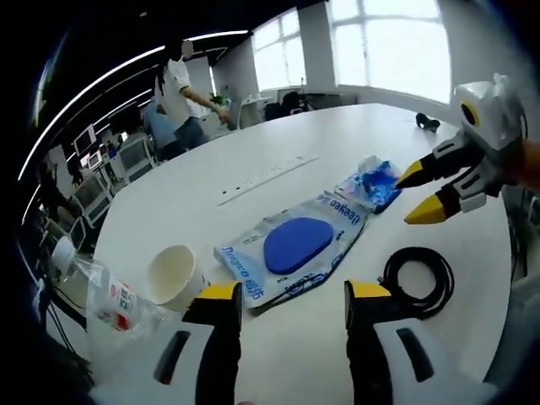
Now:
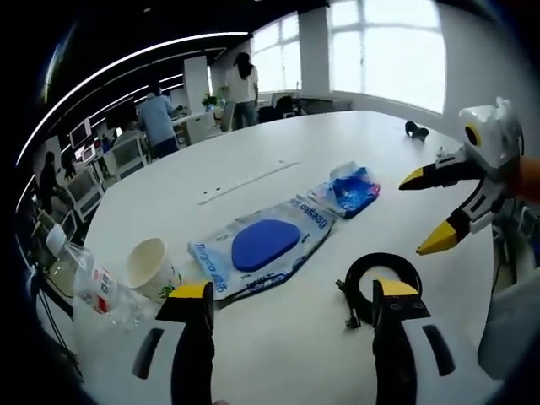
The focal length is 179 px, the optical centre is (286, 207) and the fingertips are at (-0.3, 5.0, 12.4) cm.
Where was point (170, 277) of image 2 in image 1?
[201, 286]
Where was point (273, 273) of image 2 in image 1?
[312, 274]
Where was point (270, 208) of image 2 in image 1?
[297, 206]
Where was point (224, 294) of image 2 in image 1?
[261, 300]
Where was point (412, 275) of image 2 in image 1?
[444, 269]
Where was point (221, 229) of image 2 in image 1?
[248, 231]
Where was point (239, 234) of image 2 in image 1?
[269, 234]
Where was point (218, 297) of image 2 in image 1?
[255, 304]
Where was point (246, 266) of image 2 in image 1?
[281, 268]
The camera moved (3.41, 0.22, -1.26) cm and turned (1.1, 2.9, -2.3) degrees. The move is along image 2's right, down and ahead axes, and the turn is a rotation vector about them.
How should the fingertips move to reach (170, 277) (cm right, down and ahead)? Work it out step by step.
In image 1: (201, 286)
Lens distortion: too large to triangulate
Depth ~ 16.3 cm
Right of the camera ~ -13.3 cm
Down from the camera ~ 7.9 cm
From the fingertips = (right, down, depth) - fingertips = (-13.3, 7.9, 16.3) - (-0.3, 5.0, 12.4) = (-13.0, 2.9, 3.9) cm
If I closed now, would that point be between the fingertips? no
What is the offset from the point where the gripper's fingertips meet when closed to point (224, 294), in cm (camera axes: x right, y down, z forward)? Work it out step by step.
In image 1: (261, 300)
Lens distortion: too large to triangulate
Depth ~ 19.1 cm
Right of the camera ~ -7.6 cm
Down from the camera ~ 10.5 cm
From the fingertips = (right, down, depth) - fingertips = (-7.6, 10.5, 19.1) - (-0.3, 5.0, 12.4) = (-7.3, 5.5, 6.7) cm
If I closed now, would that point be between the fingertips? no
